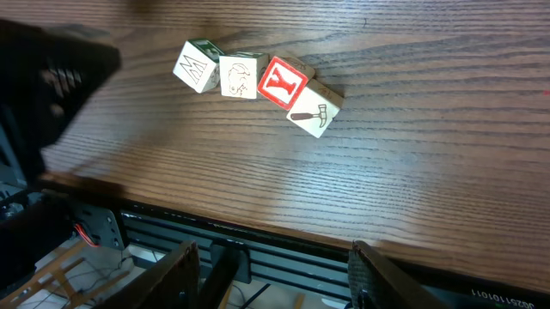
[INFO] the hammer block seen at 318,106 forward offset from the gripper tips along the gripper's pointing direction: 12.7 centimetres
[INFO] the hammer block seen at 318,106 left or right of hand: right
